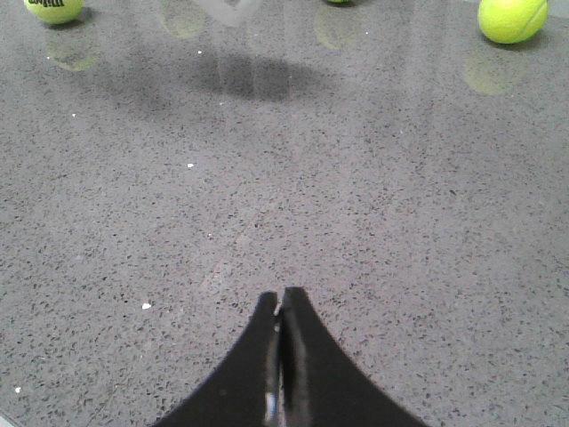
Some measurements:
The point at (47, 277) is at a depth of 29.5 cm.
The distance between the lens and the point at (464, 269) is 28.8 cm.
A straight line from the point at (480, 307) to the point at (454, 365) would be 4.4 cm long.
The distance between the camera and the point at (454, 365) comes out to 24.5 cm.
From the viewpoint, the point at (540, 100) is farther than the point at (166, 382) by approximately 17.1 cm.
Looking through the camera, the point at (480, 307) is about 26.9 cm away.
